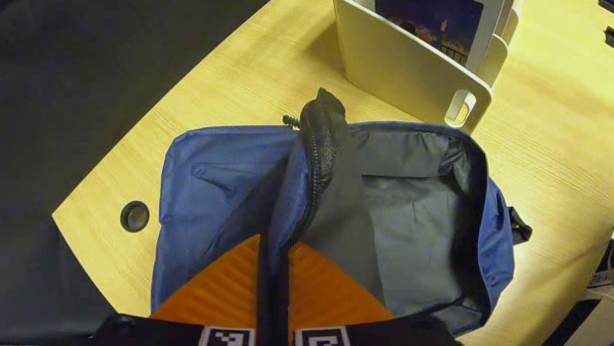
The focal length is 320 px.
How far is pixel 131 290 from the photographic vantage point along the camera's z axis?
0.406m

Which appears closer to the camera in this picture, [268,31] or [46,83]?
[46,83]

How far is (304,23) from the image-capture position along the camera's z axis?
0.547 metres

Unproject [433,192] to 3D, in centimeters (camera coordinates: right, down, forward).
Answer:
(15.1, 3.2, 36.1)

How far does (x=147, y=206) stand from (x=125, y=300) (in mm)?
181

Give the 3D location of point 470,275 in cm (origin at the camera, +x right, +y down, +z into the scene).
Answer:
(19.0, 14.3, 31.9)

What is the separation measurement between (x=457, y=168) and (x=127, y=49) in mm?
466

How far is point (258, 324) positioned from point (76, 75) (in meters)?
0.408

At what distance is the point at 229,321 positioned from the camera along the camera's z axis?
0.282ft

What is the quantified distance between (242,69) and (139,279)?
1.439ft

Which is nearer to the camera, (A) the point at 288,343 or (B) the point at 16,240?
(A) the point at 288,343

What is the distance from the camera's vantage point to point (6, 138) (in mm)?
268

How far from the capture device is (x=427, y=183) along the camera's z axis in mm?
364

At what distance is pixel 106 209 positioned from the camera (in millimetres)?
453

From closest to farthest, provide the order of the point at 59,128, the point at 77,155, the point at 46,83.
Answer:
the point at 46,83, the point at 59,128, the point at 77,155

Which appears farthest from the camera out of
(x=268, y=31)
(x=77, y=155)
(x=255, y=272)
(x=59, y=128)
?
(x=268, y=31)

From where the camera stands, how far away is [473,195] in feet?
1.121

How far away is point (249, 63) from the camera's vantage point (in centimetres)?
52.6

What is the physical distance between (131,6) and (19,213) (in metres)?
0.409

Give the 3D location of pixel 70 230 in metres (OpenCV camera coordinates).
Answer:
(-0.405, 0.140, 0.443)

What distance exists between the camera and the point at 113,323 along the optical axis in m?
0.068

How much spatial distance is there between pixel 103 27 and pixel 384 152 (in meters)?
0.386

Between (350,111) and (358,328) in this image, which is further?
(350,111)
